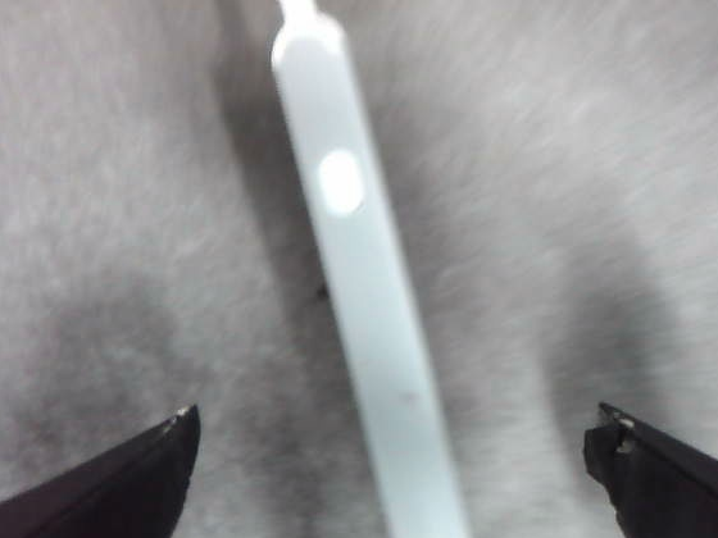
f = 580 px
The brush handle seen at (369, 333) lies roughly 3.5 centimeters from the fingertips.
